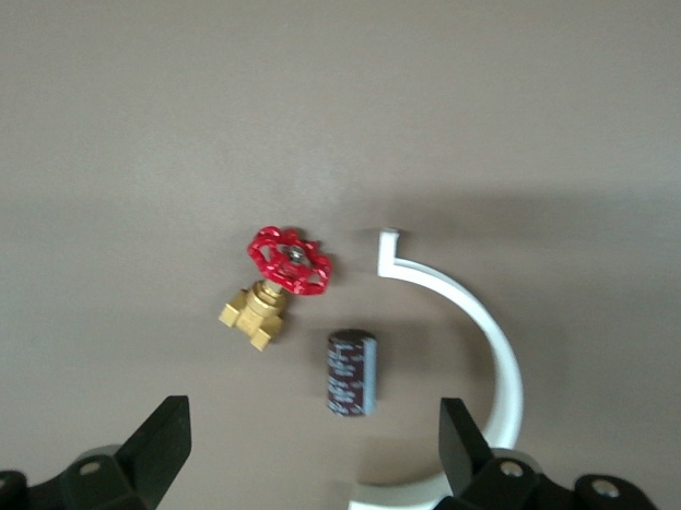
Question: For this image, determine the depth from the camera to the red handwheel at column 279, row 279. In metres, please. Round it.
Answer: 0.23

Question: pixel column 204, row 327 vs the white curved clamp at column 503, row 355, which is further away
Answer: pixel column 204, row 327

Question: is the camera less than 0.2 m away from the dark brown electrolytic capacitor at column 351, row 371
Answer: no

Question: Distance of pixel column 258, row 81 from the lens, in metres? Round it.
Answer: 0.26

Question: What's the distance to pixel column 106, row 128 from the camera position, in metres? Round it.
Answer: 0.28

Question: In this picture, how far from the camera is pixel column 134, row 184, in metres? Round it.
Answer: 0.28

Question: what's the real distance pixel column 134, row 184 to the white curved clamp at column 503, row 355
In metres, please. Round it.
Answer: 0.26

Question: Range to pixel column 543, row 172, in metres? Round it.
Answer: 0.25

